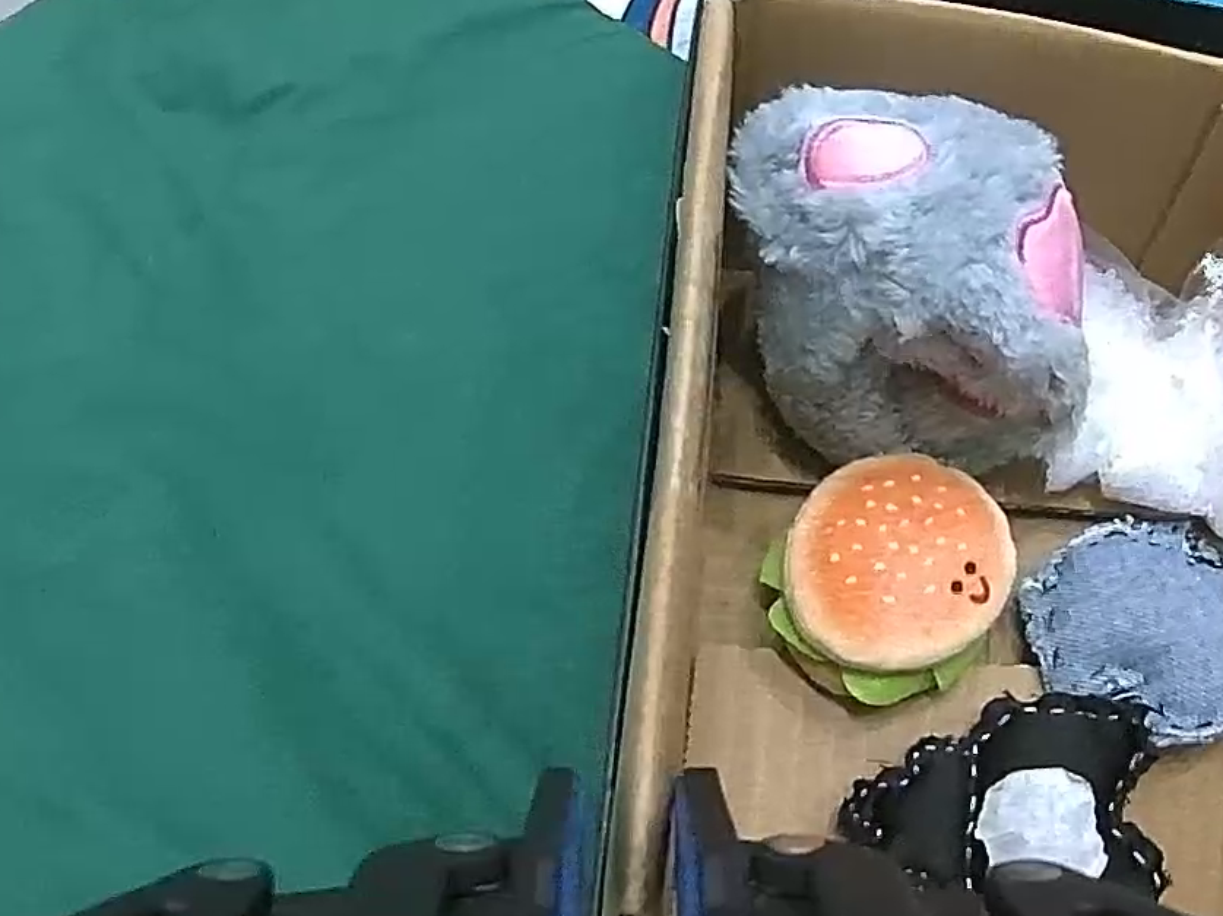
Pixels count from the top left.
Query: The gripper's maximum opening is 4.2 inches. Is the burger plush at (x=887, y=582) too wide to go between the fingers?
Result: No
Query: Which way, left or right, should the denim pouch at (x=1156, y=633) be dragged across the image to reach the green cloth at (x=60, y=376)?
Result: Left
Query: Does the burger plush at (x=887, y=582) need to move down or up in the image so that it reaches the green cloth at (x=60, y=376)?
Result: Up
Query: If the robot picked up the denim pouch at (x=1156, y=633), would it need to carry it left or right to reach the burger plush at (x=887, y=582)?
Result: Left
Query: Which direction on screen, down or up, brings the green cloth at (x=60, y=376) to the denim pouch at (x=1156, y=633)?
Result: Down
